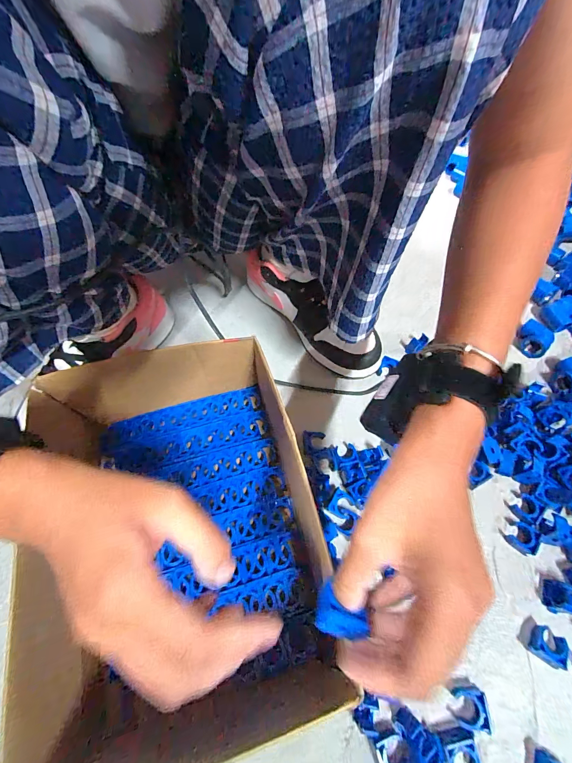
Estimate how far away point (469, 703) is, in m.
0.281
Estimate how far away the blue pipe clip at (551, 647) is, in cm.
30.7
